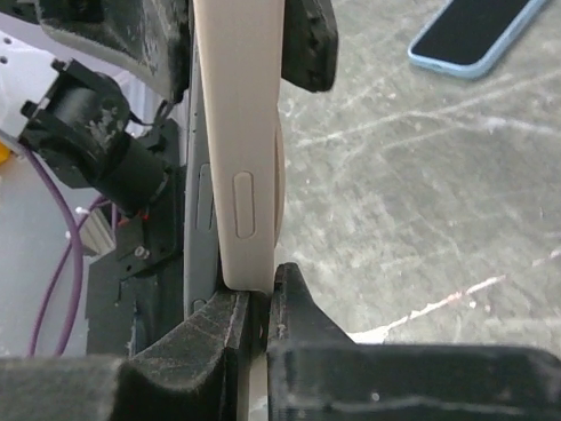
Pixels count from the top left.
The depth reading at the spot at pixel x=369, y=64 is 457 millimetres.
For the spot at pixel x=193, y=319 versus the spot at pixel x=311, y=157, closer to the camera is the spot at pixel x=193, y=319.
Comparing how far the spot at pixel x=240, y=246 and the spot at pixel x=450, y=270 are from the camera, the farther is the spot at pixel x=450, y=270.
